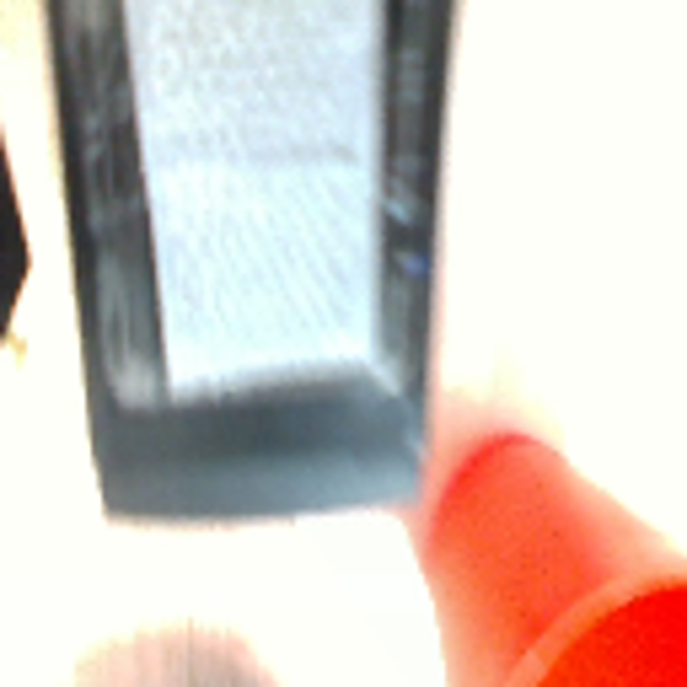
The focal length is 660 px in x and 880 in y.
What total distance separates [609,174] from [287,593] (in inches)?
5.63

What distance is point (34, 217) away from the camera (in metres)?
0.198

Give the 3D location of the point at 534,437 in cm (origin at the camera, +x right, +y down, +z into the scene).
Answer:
(6.2, 2.3, 21.6)

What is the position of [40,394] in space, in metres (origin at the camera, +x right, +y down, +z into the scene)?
(-0.094, 0.012, 0.206)

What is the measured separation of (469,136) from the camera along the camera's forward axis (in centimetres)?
19.6

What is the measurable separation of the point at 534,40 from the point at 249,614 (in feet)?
0.528

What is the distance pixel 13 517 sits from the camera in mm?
211

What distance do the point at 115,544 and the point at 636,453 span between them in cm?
17.2

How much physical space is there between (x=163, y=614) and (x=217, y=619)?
0.017 m

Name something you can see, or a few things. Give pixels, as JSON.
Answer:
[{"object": "open basket", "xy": [254, 244]}]

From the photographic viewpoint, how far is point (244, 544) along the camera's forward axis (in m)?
0.217

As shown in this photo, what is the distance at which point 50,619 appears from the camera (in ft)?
0.711

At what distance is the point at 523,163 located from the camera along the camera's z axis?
20.0cm

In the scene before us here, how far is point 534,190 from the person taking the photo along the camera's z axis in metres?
0.203

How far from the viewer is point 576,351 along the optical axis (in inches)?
8.44
